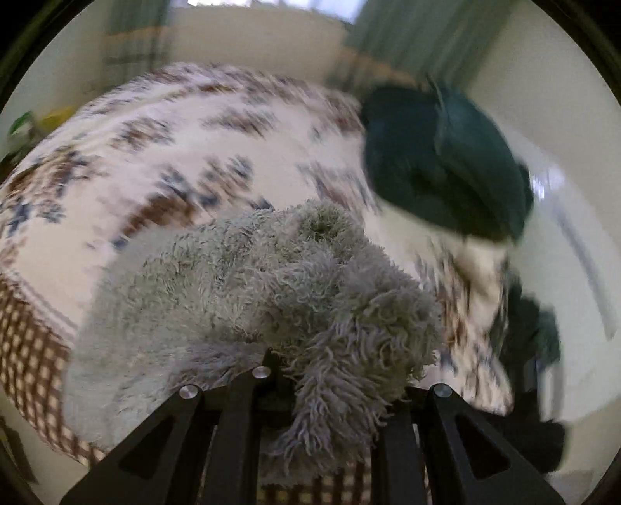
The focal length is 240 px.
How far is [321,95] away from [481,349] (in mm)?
1336

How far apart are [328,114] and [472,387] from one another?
1089mm

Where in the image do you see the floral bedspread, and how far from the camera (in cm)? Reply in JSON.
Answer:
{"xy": [186, 148], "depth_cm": 49.4}

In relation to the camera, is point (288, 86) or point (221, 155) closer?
point (221, 155)

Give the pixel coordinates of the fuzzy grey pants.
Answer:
[272,280]

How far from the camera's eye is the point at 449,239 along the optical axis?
2.146 feet

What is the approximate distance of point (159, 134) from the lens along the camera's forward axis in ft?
1.61

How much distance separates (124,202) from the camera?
0.34m

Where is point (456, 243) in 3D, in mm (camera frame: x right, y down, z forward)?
(453, -64, 652)

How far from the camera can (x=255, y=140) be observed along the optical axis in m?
0.60

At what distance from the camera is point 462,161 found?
0.51m

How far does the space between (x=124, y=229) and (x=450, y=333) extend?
26.45 inches

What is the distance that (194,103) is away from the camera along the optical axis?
65.1 centimetres

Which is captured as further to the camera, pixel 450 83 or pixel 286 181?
pixel 450 83

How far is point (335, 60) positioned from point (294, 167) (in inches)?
48.02

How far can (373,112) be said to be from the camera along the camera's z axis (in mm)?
707

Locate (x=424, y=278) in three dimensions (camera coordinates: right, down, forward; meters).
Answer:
(0.261, 0.035, 0.511)

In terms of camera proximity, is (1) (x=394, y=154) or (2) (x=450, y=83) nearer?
(1) (x=394, y=154)

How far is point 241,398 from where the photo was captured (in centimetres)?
6.4
